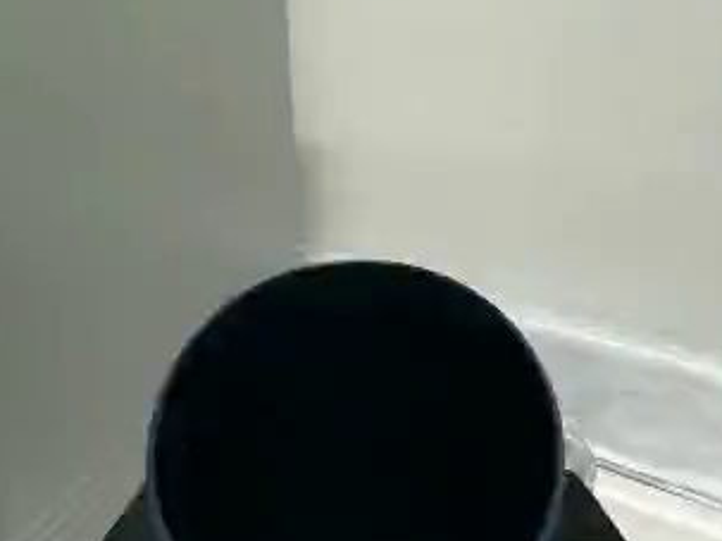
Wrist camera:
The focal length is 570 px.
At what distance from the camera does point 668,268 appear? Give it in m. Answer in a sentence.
The depth of point 668,268 is 0.381 metres.

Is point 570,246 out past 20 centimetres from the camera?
yes

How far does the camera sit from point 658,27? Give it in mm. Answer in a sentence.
Relative to the camera, point 658,27 sits at a depth of 333 millimetres.

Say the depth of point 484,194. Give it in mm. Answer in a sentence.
The estimated depth of point 484,194 from the camera is 418 millimetres.

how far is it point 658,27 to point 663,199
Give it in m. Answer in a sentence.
The direct distance between point 658,27 and point 663,199 works out to 0.097 metres.

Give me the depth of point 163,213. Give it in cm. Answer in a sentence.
The depth of point 163,213 is 28.7 centimetres.

